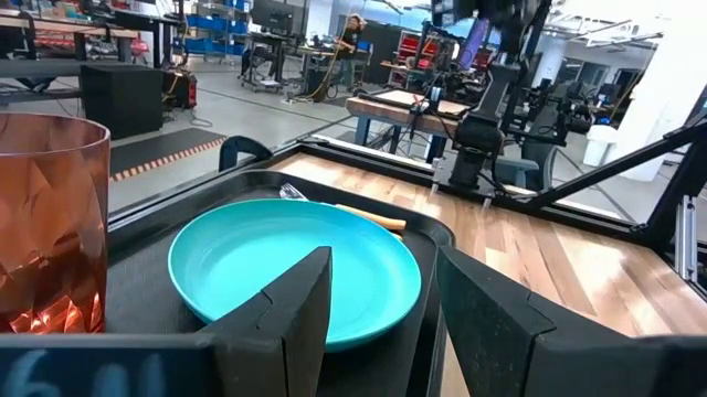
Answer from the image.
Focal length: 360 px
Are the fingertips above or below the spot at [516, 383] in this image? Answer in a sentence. The fingertips appear above the spot at [516, 383] in the image.
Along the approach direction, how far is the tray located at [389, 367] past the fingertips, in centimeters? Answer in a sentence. The approach depth from the fingertips to the tray located at [389, 367] is about 13.2 centimeters.
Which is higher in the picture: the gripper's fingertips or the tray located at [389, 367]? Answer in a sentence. The gripper's fingertips are higher in the picture.
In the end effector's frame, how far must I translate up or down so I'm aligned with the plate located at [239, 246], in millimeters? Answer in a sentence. In gripper coordinates, the vertical correction needed to align with the plate located at [239, 246] is 125 millimeters down.
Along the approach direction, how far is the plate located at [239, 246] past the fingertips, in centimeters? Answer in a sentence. The approach depth from the fingertips to the plate located at [239, 246] is about 25.6 centimeters.
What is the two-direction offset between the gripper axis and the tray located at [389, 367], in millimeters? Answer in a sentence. The sideways and vertical offset from the gripper's axis to the tray located at [389, 367] is 17 millimeters right and 173 millimeters down.
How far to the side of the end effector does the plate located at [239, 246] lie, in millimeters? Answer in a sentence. The TCP must translate sideways to align with the plate located at [239, 246], by 139 millimeters left.
